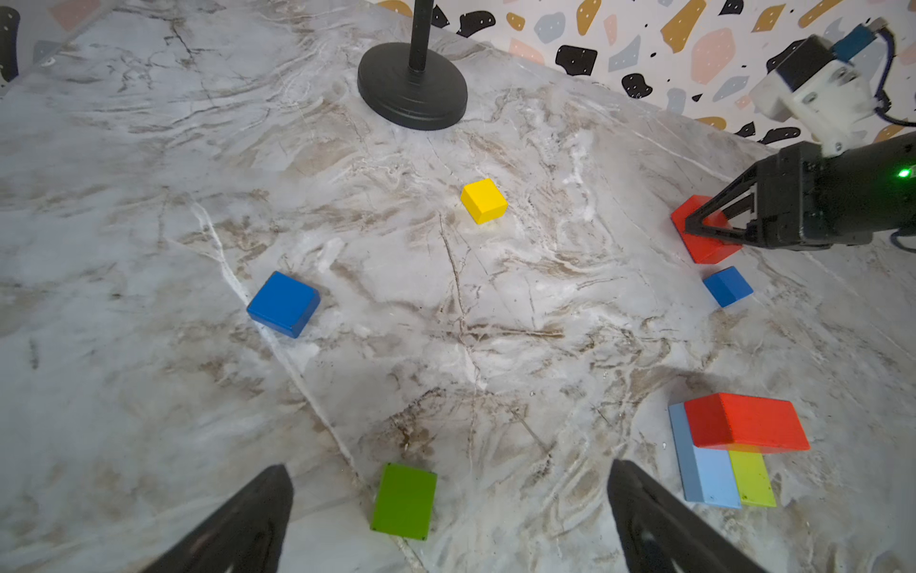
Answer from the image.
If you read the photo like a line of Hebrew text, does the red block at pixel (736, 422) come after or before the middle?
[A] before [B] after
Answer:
[A] before
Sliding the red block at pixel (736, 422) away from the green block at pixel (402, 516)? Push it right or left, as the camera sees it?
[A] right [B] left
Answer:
[A] right
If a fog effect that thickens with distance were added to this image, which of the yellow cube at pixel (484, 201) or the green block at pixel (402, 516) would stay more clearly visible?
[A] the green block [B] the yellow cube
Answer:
[A] the green block
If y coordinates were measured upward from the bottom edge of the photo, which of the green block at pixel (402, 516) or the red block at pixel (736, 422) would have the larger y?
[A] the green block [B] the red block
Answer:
[B] the red block
